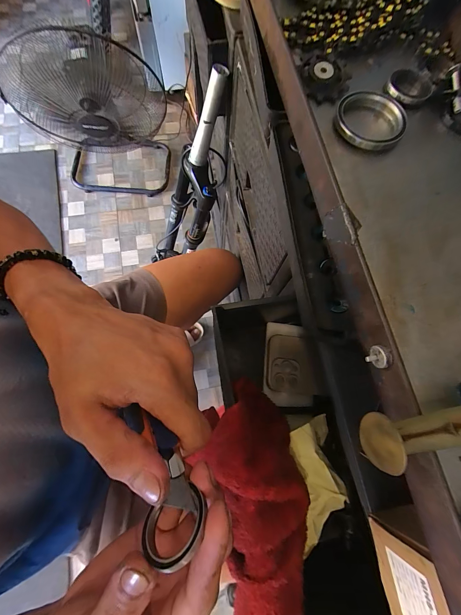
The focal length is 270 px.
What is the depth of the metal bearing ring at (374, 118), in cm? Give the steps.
Endpoints: (332, 121), (406, 121)
Real span ≈ 5.3 cm
Span in pixels = 406 - 332 = 74 px
Distance from the camera = focal length × real span / span in pixels = 270 × 5.3 / 74 = 19.3 cm
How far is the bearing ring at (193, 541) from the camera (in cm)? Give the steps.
Endpoints: (187, 481), (187, 564)
Real span ≈ 4.6 cm
Span in pixels = 564 - 481 = 83 px
Distance from the camera = focal length × real span / span in pixels = 270 × 4.6 / 83 = 15.0 cm
